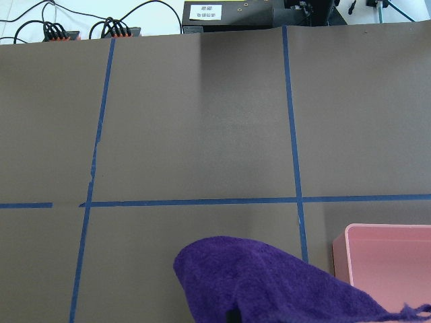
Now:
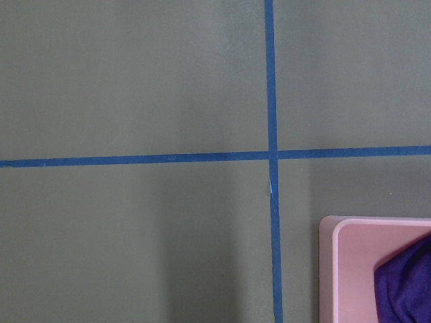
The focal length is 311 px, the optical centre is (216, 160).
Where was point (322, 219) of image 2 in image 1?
[334, 239]
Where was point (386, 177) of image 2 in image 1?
[370, 213]
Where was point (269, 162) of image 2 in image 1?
[297, 204]
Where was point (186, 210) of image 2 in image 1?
[243, 235]
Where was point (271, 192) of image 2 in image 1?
[300, 223]
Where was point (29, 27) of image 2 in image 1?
[140, 120]
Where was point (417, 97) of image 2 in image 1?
[382, 166]
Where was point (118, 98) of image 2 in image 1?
[198, 163]
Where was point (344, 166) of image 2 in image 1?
[344, 206]
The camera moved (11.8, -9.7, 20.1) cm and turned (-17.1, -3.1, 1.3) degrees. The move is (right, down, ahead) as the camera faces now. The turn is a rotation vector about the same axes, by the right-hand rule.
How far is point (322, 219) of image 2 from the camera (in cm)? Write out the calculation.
In image 1: (334, 239)
Lens distortion: small
Corrected for the turn = (334, 239) rotated by (17.1, 3.1, -1.3) degrees = (351, 142)
Shift in y = 142 - 219 = -77 px
Pixels from centre = 142 - 160 = -18 px
Depth = (focal length * move down - pixels from centre * move ahead) / shift = (311 * (-9.7) - (-18) * 20.1) / (-77) = (-3016.7 - (-361.8)) / (-77) = -2654.9 / (-77) = 34.5 cm
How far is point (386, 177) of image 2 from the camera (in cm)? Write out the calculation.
In image 1: (370, 213)
Lens distortion: small
Corrected for the turn = (370, 213) rotated by (17.1, 3.1, -1.3) degrees = (391, 116)
Shift in y = 116 - 177 = -61 px
Pixels from centre = 116 - 160 = -44 px
Depth = (focal length * move down - pixels from centre * move ahead) / shift = (311 * (-9.7) - (-44) * 20.1) / (-61) = (-3016.7 - (-884.4)) / (-61) = -2132.3 / (-61) = 35.0 cm
